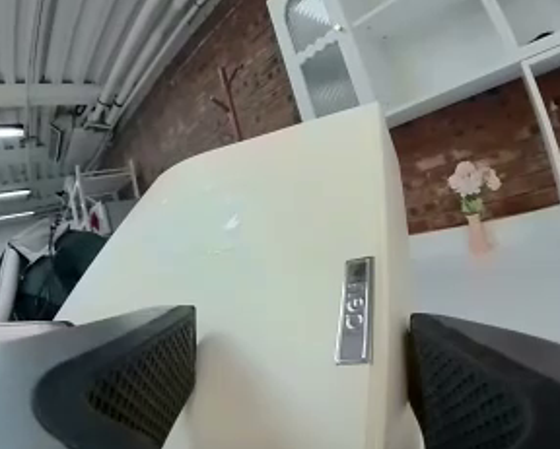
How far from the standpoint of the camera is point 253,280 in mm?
114

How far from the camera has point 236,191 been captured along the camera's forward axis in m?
0.149

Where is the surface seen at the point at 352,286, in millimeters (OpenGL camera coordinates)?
(24, -21, -97)

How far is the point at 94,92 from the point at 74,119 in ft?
2.099

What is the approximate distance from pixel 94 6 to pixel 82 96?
1.315 m

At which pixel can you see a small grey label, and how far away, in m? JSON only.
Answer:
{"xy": [354, 310], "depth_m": 0.091}

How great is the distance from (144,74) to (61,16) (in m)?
0.844

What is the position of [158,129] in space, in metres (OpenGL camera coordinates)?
(-1.162, 0.868, -2.588)

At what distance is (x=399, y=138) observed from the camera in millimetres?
1083

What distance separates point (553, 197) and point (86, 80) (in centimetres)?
387.0

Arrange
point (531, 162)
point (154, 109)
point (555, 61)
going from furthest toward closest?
point (154, 109), point (531, 162), point (555, 61)

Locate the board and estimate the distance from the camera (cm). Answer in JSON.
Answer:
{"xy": [259, 325], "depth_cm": 10.3}

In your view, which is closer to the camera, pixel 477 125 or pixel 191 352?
pixel 191 352

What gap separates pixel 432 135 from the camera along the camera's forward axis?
985 mm

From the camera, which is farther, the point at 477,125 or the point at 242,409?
the point at 477,125

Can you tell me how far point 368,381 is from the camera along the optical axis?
2.92 inches

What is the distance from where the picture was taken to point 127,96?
8.202ft

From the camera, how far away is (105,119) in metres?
2.901

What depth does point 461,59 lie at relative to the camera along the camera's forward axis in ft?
2.522
